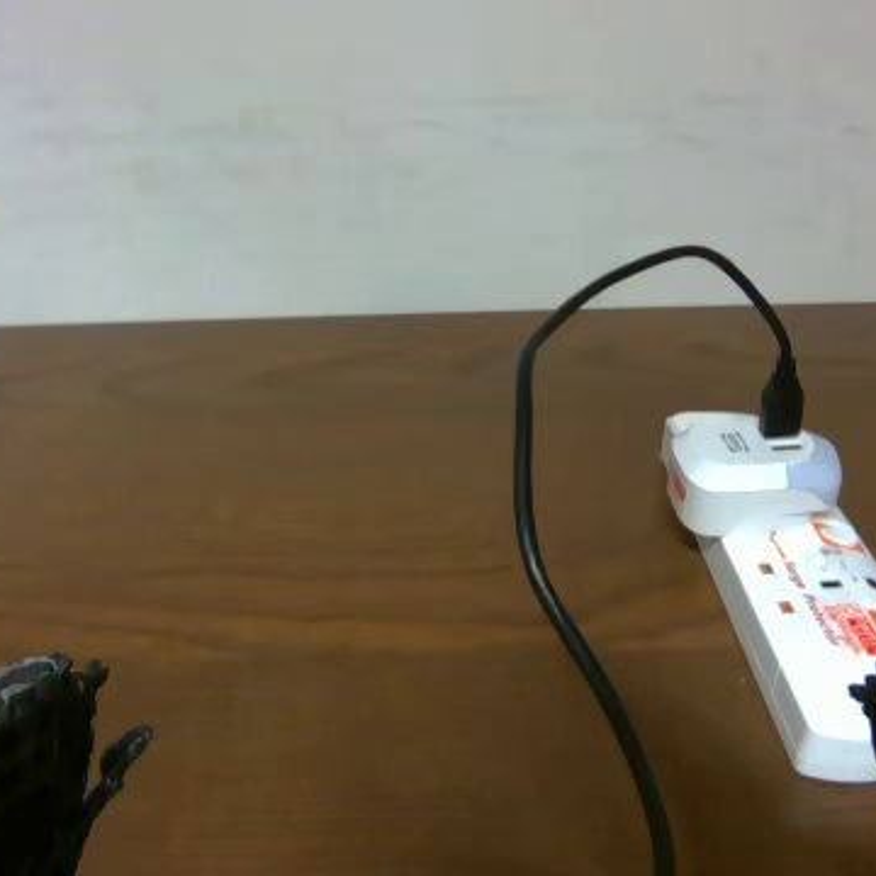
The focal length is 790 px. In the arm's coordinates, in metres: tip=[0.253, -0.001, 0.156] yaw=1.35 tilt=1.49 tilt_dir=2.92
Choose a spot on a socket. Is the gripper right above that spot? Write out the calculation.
Socket: at (801, 616)
Spot straight below the gripper: below the image
Offset right in the image ≈ 0.127 m
Offset up in the image ≈ 0.169 m
Image right, in the arm's axes = (cos(yaw), sin(yaw)) = (cos(1.35), sin(1.35)) = (0.219, 0.976)
Image up, in the arm's axes = (-sin(yaw), cos(yaw)) = (-0.976, 0.219)
Move = offset right × image right + offset up × image up = 0.127 × (0.219, 0.976) + 0.169 × (-0.976, 0.219) = (-0.137, 0.161) m
Goal = tip + move = (0.253, -0.001) + (-0.137, 0.161) = (0.116, 0.160) m
Length of the move = √((-0.137)² + 0.161²) = 0.211 m
Lined up (within 0.02 m)? 0.211 ≥ 0.02, so no
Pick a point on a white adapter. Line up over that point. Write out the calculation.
White adapter: at (750, 468)
Spot straight below the gripper: below the image
Offset right in the image ≈ 0.118 m
Offset up in the image ≈ 0.222 m
Image right, in the arm's axes = (cos(yaw), sin(yaw)) = (cos(1.35), sin(1.35)) = (0.219, 0.976)
Image up, in the arm's axes = (-sin(yaw), cos(yaw)) = (-0.976, 0.219)
Move = offset right × image right + offset up × image up = 0.118 × (0.219, 0.976) + 0.222 × (-0.976, 0.219) = (-0.191, 0.164) m
Goal = tip + move = (0.253, -0.001) + (-0.191, 0.164) = (0.062, 0.163) m
Length of the move = √((-0.191)² + 0.164²) = 0.252 m
Lined up already (within 0.02 m)? 0.252 ≥ 0.02, so no
